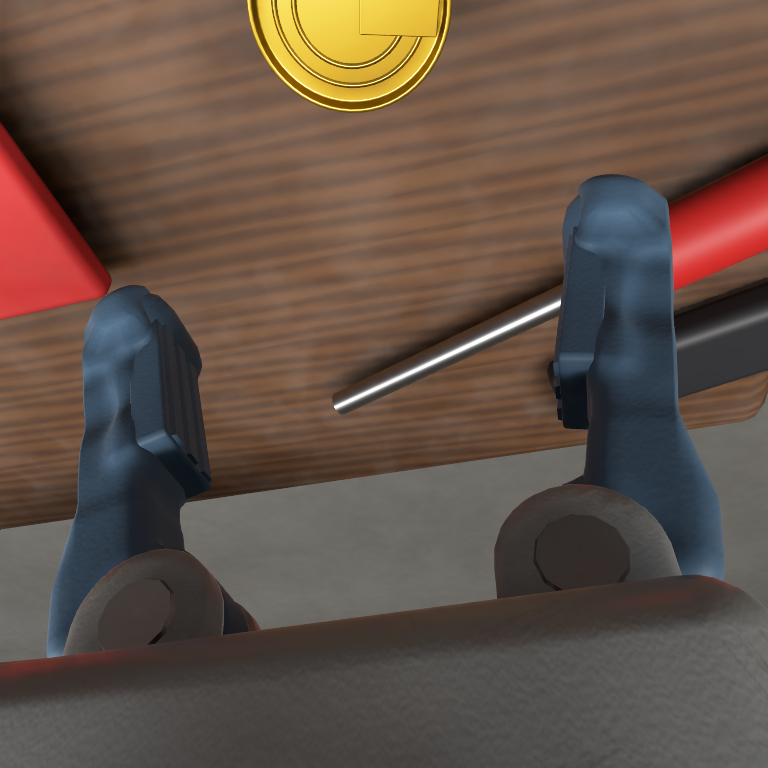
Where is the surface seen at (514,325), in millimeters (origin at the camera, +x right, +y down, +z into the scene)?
(77, -35, 374)

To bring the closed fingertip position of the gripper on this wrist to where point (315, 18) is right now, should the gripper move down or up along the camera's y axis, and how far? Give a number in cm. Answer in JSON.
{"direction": "up", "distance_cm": 9.3}

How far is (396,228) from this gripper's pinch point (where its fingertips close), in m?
0.249

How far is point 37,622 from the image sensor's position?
292.6 centimetres

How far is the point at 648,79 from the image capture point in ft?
0.983

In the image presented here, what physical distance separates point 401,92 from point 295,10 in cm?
4.0

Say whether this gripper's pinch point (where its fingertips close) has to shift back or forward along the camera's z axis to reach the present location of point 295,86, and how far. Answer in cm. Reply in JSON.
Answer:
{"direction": "forward", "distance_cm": 8.6}

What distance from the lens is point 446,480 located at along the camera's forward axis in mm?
2063

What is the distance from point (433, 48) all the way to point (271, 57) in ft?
0.169

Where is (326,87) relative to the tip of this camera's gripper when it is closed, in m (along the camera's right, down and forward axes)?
(-0.016, -0.078, 0.089)

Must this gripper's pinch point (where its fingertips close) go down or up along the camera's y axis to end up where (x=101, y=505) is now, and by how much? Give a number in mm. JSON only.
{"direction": "down", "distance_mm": 37}

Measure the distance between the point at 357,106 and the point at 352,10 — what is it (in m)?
0.028

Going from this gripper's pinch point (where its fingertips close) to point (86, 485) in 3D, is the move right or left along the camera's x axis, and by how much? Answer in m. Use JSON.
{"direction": "left", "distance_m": 0.040}

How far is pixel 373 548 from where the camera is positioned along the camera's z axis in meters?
2.391

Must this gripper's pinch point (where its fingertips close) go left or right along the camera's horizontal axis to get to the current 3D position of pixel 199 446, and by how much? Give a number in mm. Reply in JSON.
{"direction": "left", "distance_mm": 28}

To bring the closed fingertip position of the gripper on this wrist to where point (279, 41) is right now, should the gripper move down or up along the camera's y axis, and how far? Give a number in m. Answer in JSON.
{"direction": "up", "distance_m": 0.088}

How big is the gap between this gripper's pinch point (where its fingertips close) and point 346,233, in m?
0.251

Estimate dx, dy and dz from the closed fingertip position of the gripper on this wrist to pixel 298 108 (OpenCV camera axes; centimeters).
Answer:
(-3.9, -11.5, 19.0)

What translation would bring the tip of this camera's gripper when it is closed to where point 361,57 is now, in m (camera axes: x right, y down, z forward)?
(-0.004, -0.085, 0.082)

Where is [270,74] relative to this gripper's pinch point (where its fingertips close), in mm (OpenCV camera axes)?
(-50, -126, 179)
